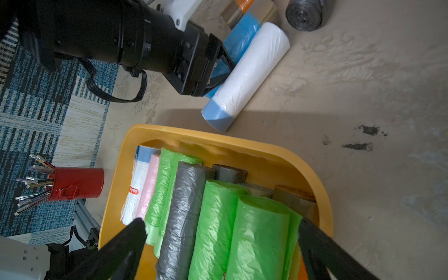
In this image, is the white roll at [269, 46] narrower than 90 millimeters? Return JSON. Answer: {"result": true}
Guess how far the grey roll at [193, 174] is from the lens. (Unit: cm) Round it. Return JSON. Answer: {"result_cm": 18}
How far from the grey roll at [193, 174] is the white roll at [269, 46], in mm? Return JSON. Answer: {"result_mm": 178}
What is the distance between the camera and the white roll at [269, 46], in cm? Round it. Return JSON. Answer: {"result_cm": 20}
